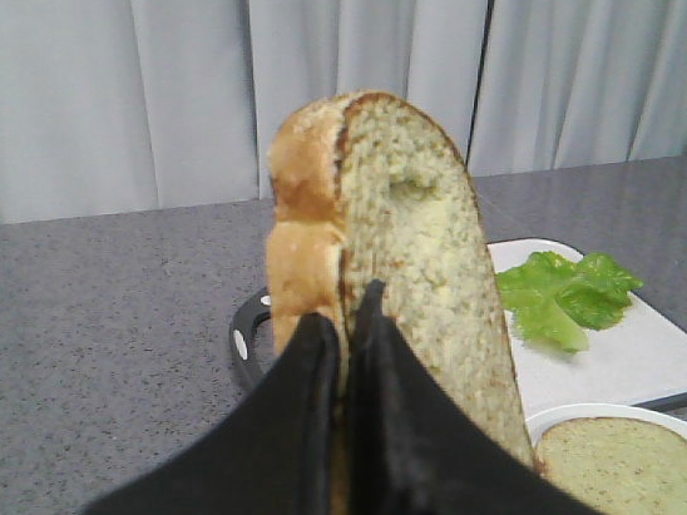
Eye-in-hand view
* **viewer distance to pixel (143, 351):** 486 millimeters
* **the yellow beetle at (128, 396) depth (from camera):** Not found
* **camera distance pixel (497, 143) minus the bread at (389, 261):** 670 millimeters
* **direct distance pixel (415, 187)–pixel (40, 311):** 461 millimeters
